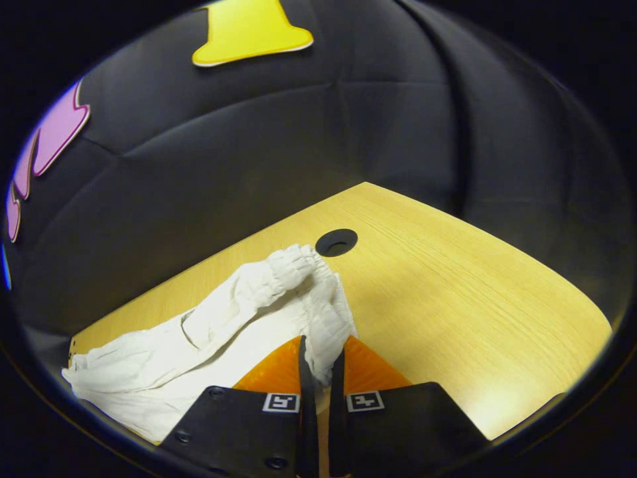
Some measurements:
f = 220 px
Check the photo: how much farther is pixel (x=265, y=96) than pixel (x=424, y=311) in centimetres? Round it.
From the viewpoint, pixel (x=265, y=96) is farther than pixel (x=424, y=311) by approximately 4 centimeters.
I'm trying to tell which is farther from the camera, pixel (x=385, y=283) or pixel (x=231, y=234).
Seen from the camera, of pixel (x=385, y=283) and pixel (x=231, y=234) the further one is pixel (x=231, y=234).
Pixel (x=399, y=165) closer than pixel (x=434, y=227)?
No
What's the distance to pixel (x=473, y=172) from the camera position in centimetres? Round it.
Looking through the camera, pixel (x=473, y=172) is about 36 centimeters away.
